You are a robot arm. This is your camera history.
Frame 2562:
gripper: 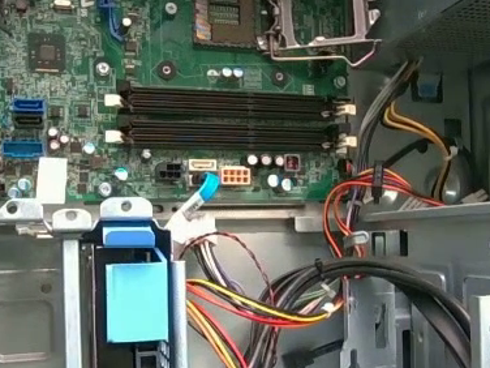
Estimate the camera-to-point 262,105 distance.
Around 33.4 cm.
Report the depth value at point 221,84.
Around 33.1 cm.
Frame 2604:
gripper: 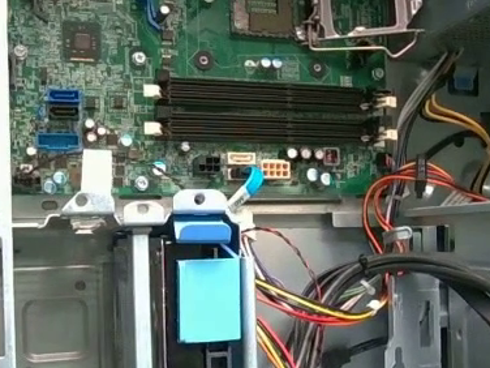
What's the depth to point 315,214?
Around 34.1 cm.
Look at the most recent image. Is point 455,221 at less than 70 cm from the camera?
Yes.
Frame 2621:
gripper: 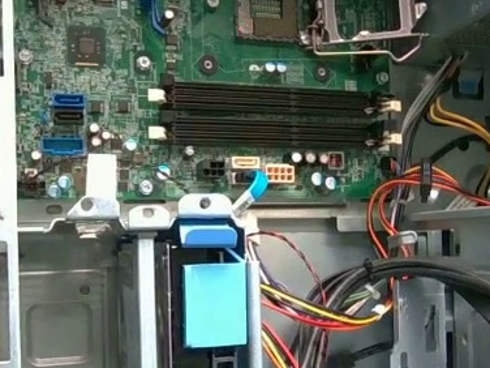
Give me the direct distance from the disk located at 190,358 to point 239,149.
Around 17.3 cm.
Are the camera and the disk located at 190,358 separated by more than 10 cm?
Yes.
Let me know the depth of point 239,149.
Around 31.2 cm.
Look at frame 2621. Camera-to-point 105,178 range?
Around 22.7 cm.
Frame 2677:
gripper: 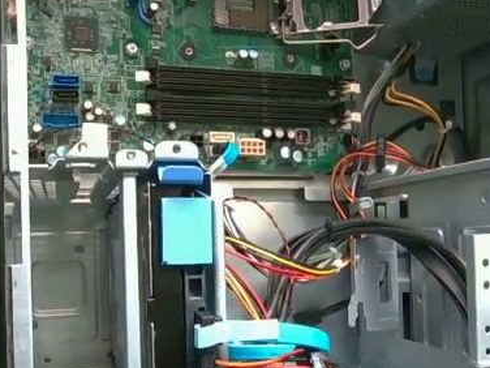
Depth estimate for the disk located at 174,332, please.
Around 19.6 cm.
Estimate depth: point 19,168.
Around 17.1 cm.
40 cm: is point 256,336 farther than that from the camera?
No.
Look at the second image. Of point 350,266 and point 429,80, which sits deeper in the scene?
Point 429,80.
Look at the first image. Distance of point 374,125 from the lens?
Around 35.3 cm.
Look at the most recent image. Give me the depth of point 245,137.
Around 35.8 cm.
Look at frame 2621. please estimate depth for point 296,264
Around 33.3 cm.
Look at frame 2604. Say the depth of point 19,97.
Around 27.4 cm.
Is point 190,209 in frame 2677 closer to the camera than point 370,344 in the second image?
Yes.
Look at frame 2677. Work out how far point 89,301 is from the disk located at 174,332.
Around 15.0 cm.
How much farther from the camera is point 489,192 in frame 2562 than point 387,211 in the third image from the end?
5.2 cm.
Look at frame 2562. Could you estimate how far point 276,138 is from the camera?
Around 33.3 cm.
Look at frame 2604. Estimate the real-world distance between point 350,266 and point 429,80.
Around 14.0 cm.
